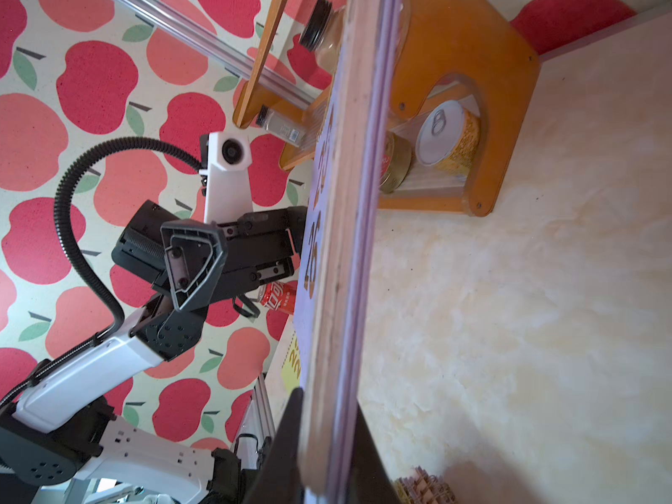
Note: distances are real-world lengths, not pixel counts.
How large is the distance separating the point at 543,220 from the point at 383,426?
0.290m

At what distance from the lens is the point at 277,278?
0.255 meters

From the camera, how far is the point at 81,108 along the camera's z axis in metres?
0.581

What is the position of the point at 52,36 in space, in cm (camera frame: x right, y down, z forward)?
(-59.5, -42.0, 54.1)

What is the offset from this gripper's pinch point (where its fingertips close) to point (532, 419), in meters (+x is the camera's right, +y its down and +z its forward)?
(0.164, 0.079, 0.147)

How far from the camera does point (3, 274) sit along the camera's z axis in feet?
1.895

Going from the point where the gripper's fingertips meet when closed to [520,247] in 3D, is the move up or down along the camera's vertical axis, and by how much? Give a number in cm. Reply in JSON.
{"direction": "up", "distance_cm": 5.3}

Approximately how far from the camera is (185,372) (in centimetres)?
78.7

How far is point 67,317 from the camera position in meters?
0.643

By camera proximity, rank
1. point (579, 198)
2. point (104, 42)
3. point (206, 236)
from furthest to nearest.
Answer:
point (104, 42) → point (579, 198) → point (206, 236)

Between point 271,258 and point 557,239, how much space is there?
0.258 meters

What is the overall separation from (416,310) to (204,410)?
765 millimetres

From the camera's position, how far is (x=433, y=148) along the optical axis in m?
0.354

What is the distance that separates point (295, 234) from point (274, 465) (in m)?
0.217

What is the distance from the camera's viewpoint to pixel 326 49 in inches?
10.55

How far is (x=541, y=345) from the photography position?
9.99 inches

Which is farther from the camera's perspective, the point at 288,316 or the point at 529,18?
the point at 288,316

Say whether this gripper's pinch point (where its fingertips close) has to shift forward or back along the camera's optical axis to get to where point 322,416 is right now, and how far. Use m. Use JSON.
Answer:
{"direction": "back", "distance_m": 0.037}

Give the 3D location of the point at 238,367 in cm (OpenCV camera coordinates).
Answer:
(-29.6, 32.5, 84.6)

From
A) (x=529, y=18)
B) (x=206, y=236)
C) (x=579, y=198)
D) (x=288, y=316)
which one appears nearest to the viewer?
(x=206, y=236)

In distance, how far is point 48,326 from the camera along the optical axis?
0.631 metres

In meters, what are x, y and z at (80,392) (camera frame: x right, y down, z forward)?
(-0.284, 0.146, 0.300)

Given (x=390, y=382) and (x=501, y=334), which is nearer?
(x=501, y=334)

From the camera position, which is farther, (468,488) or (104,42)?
(104,42)

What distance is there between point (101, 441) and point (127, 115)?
2.014ft

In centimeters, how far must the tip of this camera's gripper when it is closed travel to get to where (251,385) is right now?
88.8

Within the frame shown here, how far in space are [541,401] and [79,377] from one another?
17.52 inches
